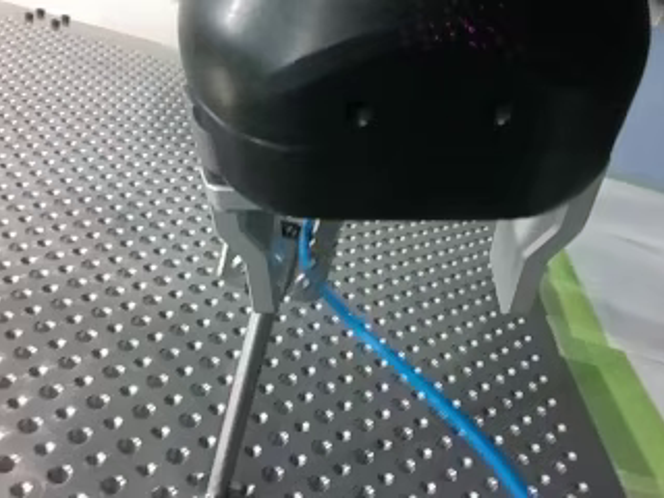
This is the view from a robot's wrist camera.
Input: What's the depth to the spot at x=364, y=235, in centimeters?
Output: 47.8 cm
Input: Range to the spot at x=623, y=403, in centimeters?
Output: 37.2 cm
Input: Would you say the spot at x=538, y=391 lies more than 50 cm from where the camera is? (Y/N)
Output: N
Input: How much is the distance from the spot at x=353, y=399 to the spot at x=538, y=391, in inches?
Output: 4.7 in
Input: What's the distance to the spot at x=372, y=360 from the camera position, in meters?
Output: 0.348 m
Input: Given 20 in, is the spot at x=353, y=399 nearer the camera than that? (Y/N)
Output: Y
